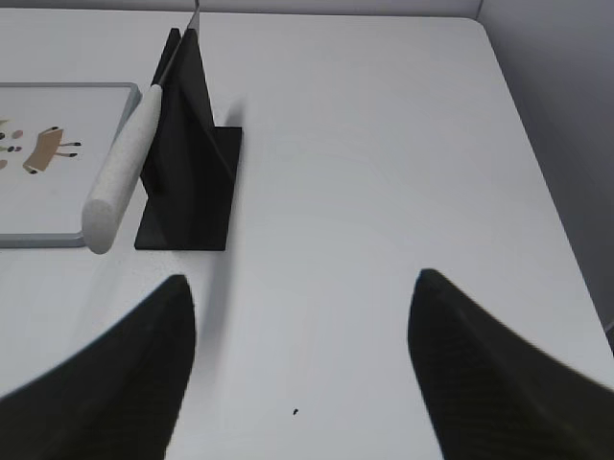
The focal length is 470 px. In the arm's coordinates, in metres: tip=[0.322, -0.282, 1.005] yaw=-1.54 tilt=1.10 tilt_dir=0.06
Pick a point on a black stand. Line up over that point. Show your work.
Black stand: at (188, 174)
Where the gripper would land: below the picture
Offset right in the picture ≈ -0.102 m
Offset up in the picture ≈ 0.218 m
Picture right, in the arm's axes = (cos(yaw), sin(yaw)) = (cos(-1.54), sin(-1.54)) = (0.031, -1.000)
Picture up, in the arm's axes = (-sin(yaw), cos(yaw)) = (1.000, 0.031)
Move = offset right * picture right + offset up * picture up = -0.102 * (0.031, -1.000) + 0.218 * (1.000, 0.031) = (0.215, 0.109) m
New position = tip + move = (0.322, -0.282) + (0.215, 0.109) = (0.537, -0.173) m
Length of the move = sqrt(0.215^2 + 0.109^2) = 0.241 m
Lined up already (within 0.02 m)? 0.241 >= 0.02, so no
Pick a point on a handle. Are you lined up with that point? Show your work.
Handle: at (106, 206)
Where the gripper would land: below the picture
Offset right in the picture ≈ -0.107 m
Offset up in the picture ≈ 0.105 m
Picture right, in the arm's axes = (cos(yaw), sin(yaw)) = (cos(-1.54), sin(-1.54)) = (0.031, -1.000)
Picture up, in the arm's axes = (-sin(yaw), cos(yaw)) = (1.000, 0.031)
Move = offset right * picture right + offset up * picture up = -0.107 * (0.031, -1.000) + 0.105 * (1.000, 0.031) = (0.102, 0.110) m
New position = tip + move = (0.322, -0.282) + (0.102, 0.110) = (0.424, -0.172) m
Length of the move = sqrt(0.102^2 + 0.110^2) = 0.150 m
Lined up (within 0.02 m)? 0.150 >= 0.02, so no
